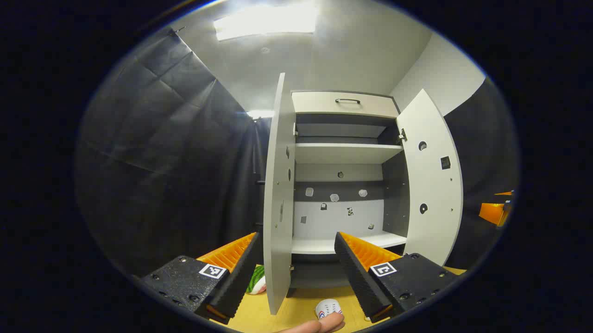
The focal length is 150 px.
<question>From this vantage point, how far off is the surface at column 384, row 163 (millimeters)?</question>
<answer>~701 millimeters</answer>
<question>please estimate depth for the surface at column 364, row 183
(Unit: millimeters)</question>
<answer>~729 millimeters</answer>
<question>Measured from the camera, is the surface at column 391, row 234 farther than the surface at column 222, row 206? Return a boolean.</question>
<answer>false</answer>
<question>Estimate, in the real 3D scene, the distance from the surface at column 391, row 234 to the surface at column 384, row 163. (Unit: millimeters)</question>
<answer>~427 millimeters</answer>
